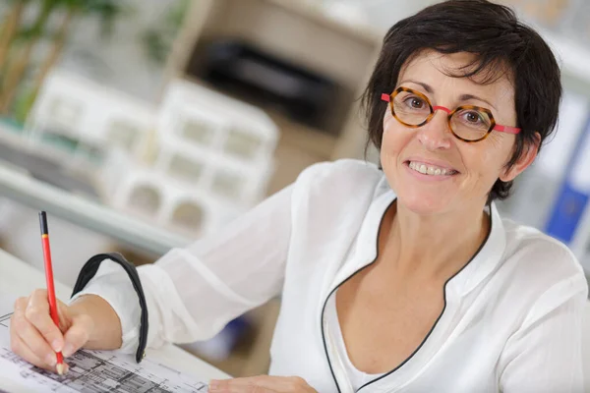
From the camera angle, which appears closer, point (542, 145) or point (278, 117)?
point (542, 145)

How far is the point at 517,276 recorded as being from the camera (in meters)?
1.10

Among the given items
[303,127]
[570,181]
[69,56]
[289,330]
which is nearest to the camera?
[289,330]

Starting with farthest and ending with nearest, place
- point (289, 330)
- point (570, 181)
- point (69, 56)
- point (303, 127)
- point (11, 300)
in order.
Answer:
point (69, 56) → point (303, 127) → point (570, 181) → point (289, 330) → point (11, 300)

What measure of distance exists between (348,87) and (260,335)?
1.27 metres

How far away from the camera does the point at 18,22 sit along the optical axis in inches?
176

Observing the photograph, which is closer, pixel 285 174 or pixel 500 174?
pixel 500 174

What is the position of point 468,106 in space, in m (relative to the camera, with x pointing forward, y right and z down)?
(1.00, 0.23, -0.12)

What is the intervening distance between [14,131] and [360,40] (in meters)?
1.67

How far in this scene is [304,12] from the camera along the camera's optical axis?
355 cm

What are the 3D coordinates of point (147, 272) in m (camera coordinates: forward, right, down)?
(1.11, -0.22, 0.11)

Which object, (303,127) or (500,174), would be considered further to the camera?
(303,127)

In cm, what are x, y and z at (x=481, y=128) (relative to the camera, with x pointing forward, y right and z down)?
(102, 25, -9)

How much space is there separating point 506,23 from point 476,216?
0.94 ft

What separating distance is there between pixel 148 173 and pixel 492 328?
2.51 meters

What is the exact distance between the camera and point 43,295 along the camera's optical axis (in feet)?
2.90

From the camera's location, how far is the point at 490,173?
1.06 metres

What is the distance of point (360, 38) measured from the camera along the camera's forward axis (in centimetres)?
360

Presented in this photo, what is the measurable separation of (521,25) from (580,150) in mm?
2045

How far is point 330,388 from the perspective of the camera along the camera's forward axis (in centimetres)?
111

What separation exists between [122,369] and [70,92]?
319 centimetres

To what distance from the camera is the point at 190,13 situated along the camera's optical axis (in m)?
4.22

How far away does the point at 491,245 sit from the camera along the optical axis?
44.4 inches
